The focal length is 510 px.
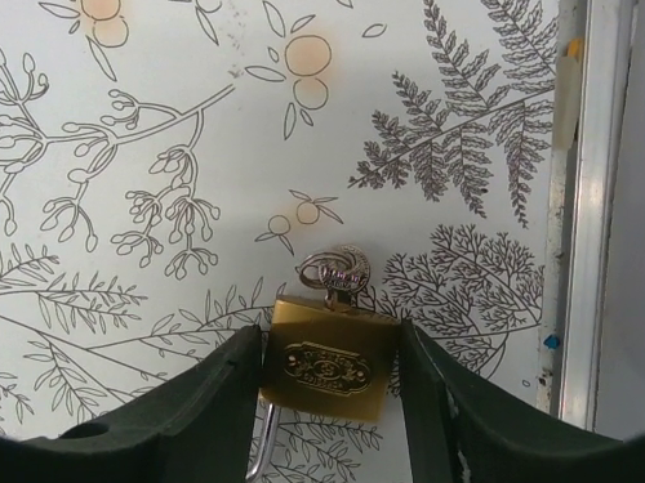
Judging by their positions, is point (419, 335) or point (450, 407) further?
point (419, 335)

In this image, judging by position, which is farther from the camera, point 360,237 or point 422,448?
point 360,237

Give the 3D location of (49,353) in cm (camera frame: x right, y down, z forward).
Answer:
(-8.3, 3.4, 15.4)

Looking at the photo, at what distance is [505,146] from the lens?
147 mm

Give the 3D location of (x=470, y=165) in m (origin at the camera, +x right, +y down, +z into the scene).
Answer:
(0.043, -0.022, 0.147)

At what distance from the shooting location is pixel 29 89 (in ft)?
0.475

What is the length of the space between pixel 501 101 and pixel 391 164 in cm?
3.6

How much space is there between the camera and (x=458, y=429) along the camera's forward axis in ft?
0.258

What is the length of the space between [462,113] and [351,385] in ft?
0.275

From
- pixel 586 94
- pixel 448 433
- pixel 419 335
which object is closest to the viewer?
pixel 448 433

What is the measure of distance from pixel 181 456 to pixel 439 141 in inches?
4.32

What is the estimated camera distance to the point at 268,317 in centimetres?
15.3

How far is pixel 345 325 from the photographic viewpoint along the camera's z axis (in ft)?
0.461

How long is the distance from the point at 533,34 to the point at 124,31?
11.3cm

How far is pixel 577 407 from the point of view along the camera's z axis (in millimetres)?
170

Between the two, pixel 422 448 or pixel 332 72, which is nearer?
pixel 422 448

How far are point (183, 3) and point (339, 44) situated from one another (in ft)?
0.144

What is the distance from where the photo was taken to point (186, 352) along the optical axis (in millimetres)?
154

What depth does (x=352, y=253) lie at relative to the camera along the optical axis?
0.149 m

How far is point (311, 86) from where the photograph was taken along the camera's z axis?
0.475 feet

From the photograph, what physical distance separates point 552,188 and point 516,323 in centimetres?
4.3

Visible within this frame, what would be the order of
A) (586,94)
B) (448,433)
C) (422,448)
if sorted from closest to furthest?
(448,433) < (422,448) < (586,94)

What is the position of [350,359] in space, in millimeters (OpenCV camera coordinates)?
(8, 34, 142)
